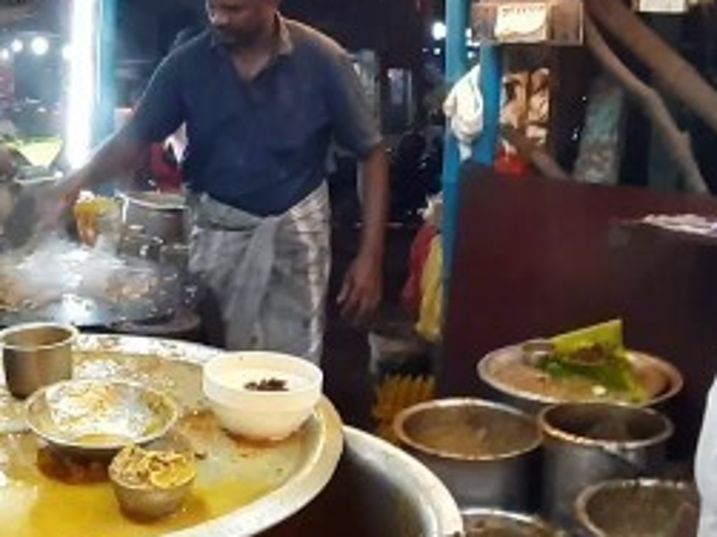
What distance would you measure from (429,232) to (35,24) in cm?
624

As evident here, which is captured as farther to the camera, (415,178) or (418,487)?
(415,178)

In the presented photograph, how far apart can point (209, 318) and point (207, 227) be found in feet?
1.53

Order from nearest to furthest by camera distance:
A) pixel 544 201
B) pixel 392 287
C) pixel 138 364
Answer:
pixel 138 364 < pixel 544 201 < pixel 392 287

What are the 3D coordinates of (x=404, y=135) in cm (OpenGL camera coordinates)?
(51, 157, -1200)

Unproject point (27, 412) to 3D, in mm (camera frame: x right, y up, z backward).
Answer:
(-772, -336, -2321)

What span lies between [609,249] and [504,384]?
3.33 ft

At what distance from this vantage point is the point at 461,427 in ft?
13.6

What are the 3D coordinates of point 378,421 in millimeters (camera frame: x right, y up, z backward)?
(107, -954, -6550)

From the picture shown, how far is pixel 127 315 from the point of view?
4187 millimetres

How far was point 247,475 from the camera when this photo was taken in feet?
6.99

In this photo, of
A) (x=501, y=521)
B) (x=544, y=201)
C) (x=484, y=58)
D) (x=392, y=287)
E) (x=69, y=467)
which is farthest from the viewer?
(x=392, y=287)

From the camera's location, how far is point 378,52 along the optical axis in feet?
40.5

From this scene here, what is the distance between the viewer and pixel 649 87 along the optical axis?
5.77m

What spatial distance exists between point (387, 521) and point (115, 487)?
25.4 inches

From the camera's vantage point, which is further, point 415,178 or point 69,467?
point 415,178

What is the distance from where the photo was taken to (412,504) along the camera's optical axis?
2.20 metres

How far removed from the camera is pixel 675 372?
4.33 metres

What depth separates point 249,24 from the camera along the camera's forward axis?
468 cm

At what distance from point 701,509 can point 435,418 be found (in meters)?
1.62

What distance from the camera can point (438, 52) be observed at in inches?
496

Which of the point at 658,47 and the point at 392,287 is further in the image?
the point at 392,287

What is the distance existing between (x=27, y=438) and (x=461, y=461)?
1709mm
